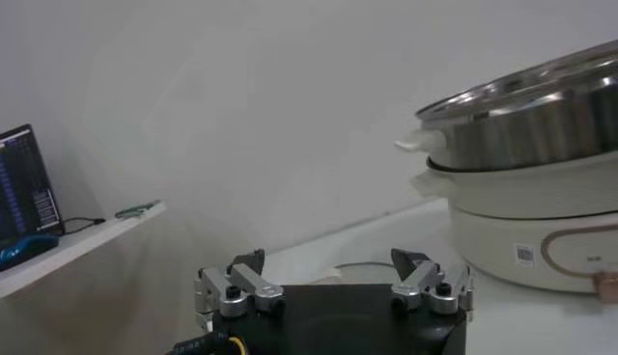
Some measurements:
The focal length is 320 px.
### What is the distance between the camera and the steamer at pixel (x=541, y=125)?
Approx. 28.1 centimeters

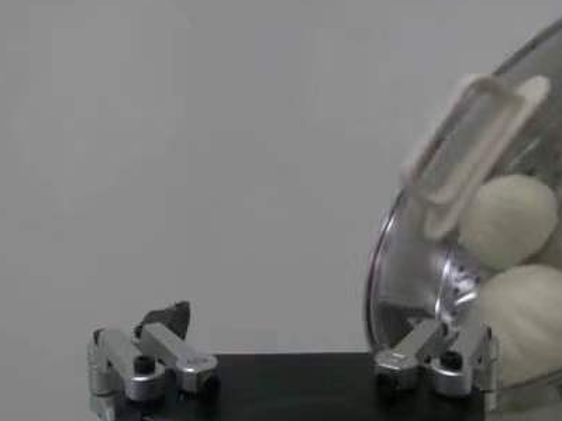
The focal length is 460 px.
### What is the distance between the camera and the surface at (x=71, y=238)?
Approx. 57.5 centimeters

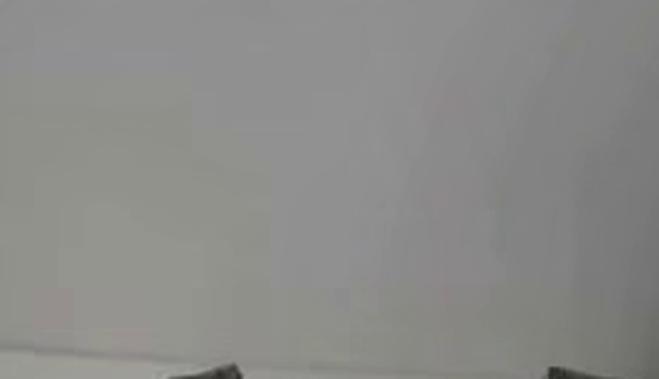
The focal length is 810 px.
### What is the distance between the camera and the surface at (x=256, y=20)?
Approx. 63.7 centimeters

